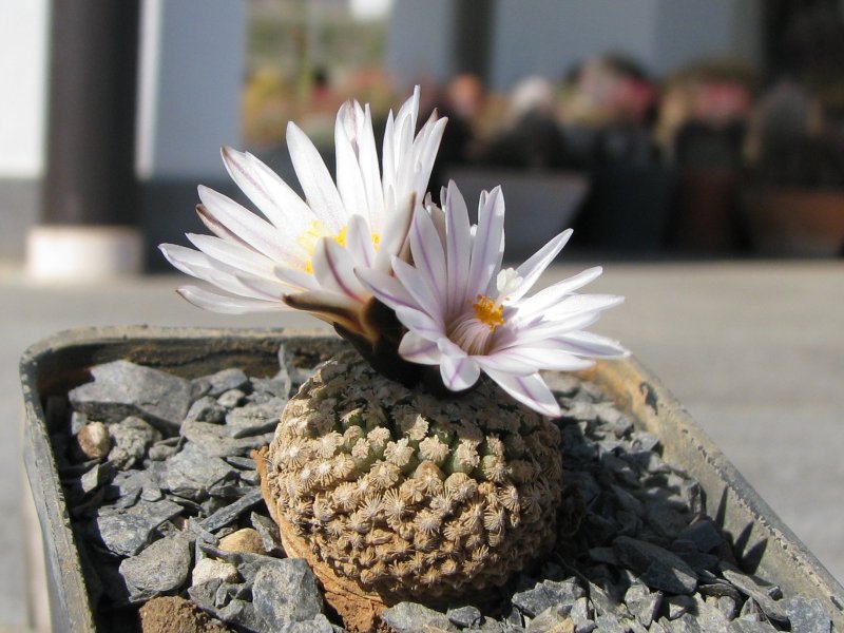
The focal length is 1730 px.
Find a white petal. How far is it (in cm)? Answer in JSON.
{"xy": [457, 245], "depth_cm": 14.7}
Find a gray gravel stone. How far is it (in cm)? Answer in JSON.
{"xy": [134, 396], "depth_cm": 17.6}
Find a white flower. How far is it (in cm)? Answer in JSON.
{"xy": [312, 223], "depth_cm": 15.4}
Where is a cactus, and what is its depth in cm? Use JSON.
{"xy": [413, 483], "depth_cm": 14.6}
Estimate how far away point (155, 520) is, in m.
0.160
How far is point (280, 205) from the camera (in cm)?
15.4
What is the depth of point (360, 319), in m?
0.146
